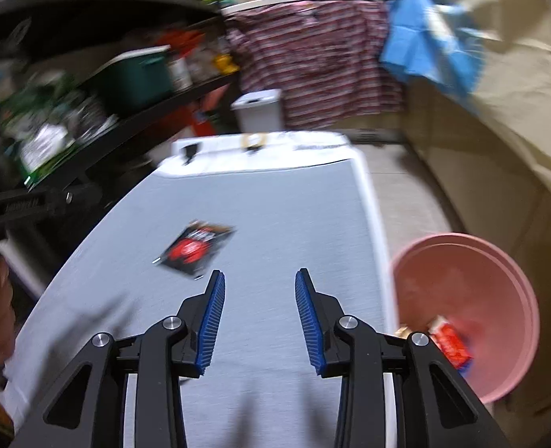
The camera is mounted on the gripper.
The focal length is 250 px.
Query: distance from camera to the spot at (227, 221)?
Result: That's 344 millimeters.
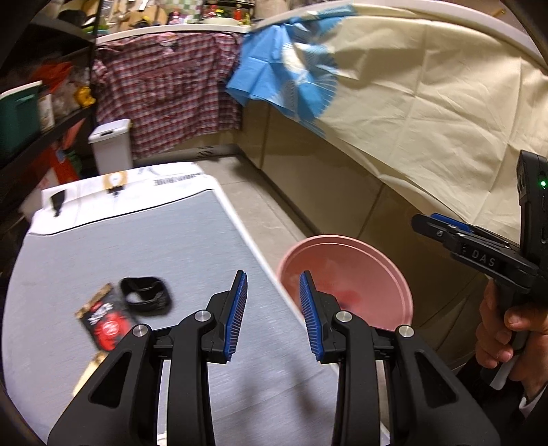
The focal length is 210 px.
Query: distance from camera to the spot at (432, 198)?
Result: That's 279 millimeters.
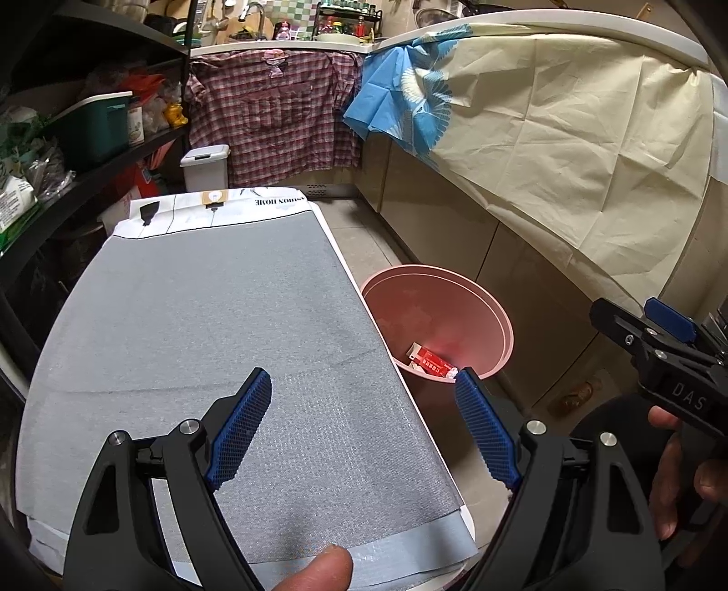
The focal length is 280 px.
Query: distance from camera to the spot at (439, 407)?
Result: That's 380 millimeters.
